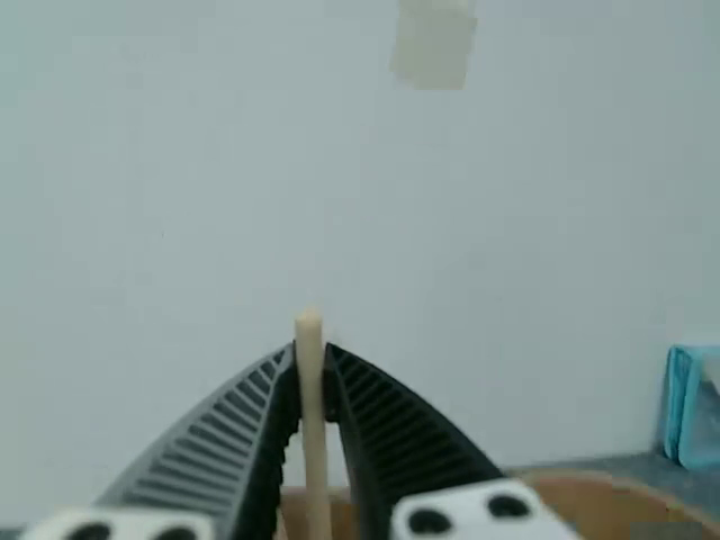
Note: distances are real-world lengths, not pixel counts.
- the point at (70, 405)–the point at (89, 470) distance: 5.2 centimetres
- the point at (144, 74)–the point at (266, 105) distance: 6.9 centimetres
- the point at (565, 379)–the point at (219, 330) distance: 28.5 centimetres
